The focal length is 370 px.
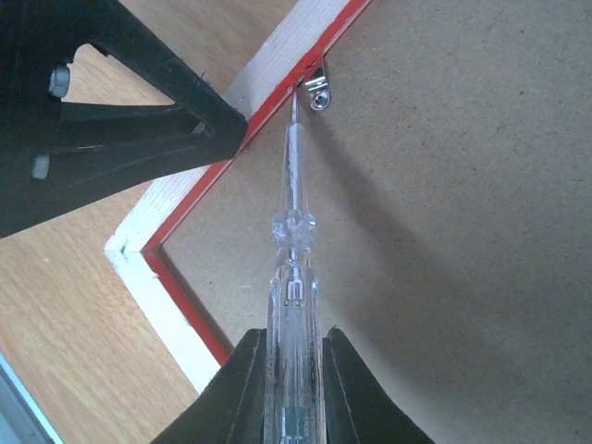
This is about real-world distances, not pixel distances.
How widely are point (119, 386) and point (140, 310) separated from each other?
4.0cm

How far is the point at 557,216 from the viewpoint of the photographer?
0.107 m

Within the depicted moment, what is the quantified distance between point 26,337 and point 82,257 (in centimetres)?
6.3

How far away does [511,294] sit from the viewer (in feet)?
0.365

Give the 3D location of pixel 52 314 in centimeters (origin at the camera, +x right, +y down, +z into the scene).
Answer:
(-13.0, 5.1, 19.4)

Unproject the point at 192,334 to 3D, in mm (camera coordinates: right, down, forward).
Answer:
(-41, 47, 147)

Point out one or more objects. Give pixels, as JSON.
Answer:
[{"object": "clear-handled screwdriver", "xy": [293, 231]}]

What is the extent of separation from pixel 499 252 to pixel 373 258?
39 millimetres

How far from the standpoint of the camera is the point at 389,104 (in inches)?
4.79

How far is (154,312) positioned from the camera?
0.156m

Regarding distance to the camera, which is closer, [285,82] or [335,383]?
[335,383]

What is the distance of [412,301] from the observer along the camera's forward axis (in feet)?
0.402

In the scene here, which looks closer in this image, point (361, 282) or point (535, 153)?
point (535, 153)

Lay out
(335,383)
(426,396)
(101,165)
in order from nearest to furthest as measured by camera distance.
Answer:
1. (335,383)
2. (101,165)
3. (426,396)

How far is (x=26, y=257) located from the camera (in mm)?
203

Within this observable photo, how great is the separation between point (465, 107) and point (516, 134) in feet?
0.056

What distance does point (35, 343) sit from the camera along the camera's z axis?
198 millimetres

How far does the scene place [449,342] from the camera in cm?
11.8
